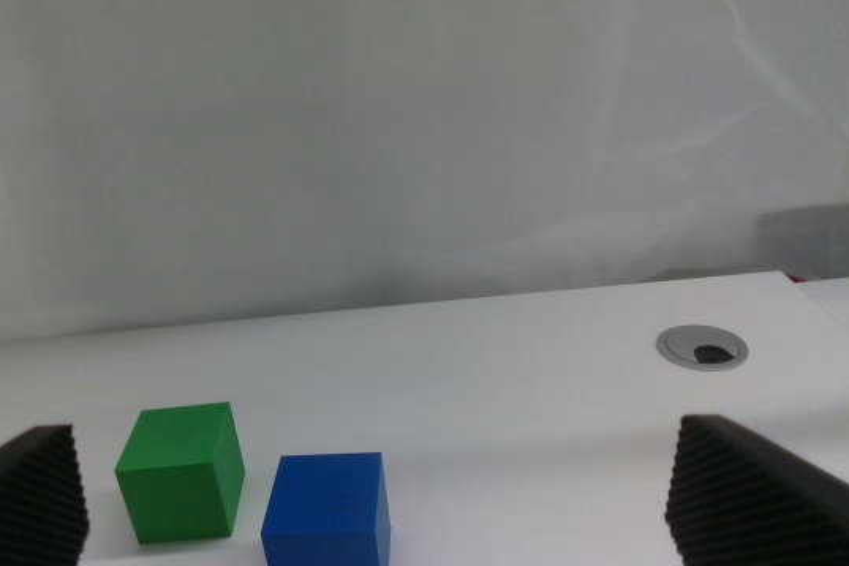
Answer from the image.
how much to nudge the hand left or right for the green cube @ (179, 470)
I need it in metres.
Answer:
Left 0.094 m.
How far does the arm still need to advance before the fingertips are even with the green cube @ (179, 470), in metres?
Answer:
0.201 m.
